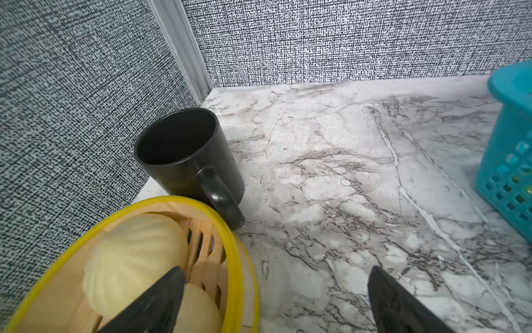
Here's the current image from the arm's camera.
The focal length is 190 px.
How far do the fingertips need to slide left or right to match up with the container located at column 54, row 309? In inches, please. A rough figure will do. 6 in left
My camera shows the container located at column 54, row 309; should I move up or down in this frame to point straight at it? Down
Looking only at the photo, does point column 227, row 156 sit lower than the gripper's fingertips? No
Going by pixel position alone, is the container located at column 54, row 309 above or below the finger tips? Below
